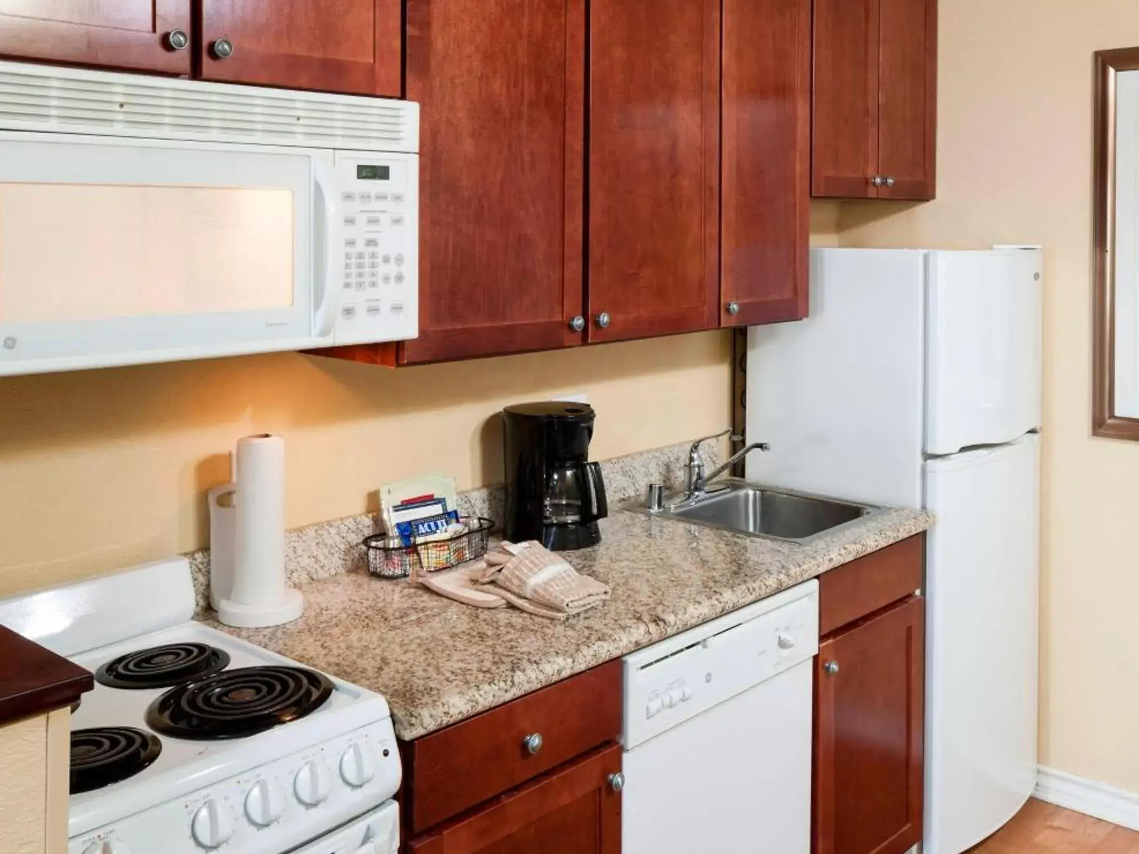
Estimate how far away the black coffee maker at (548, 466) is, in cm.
268.4
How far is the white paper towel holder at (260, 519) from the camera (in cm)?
220.9
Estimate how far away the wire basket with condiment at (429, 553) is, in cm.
247.3
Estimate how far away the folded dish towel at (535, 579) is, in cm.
230.9
